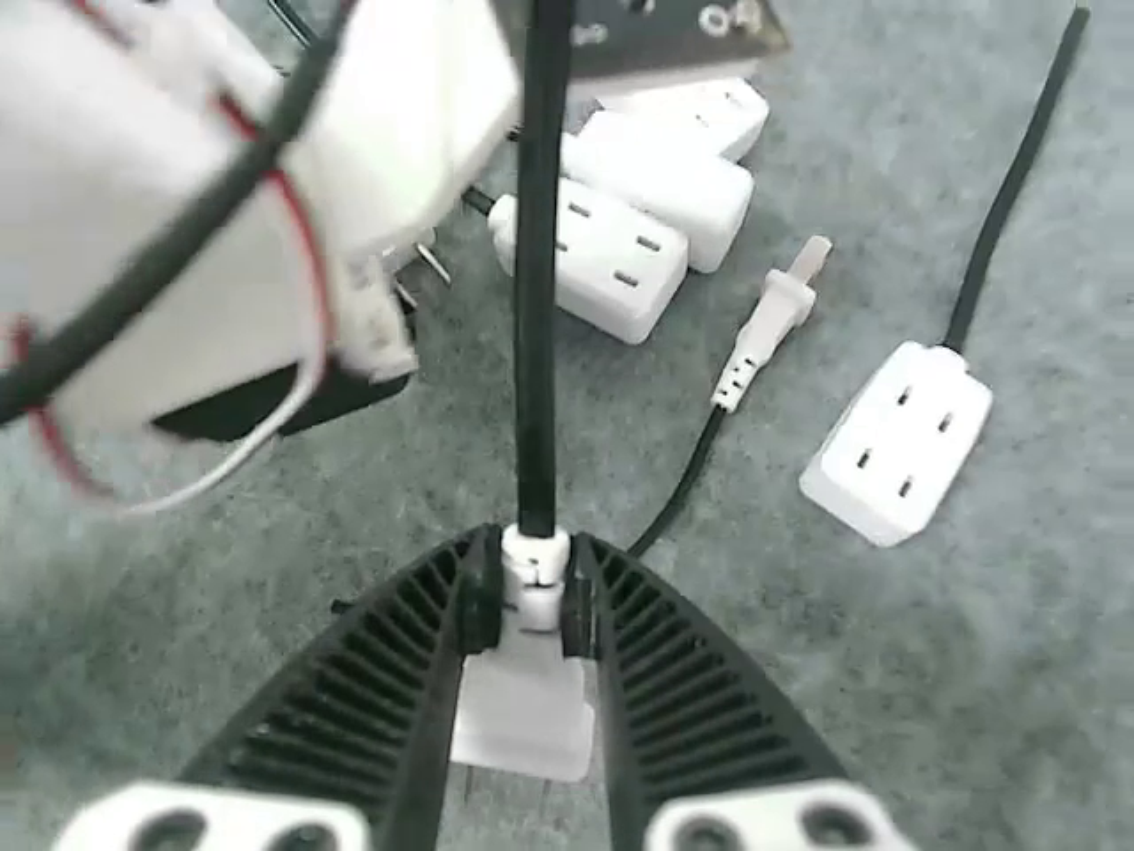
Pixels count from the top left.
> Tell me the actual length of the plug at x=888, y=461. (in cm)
Around 5 centimetres long.
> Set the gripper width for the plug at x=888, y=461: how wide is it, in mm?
31 millimetres wide.
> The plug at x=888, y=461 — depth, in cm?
Somewhere near 21 centimetres.
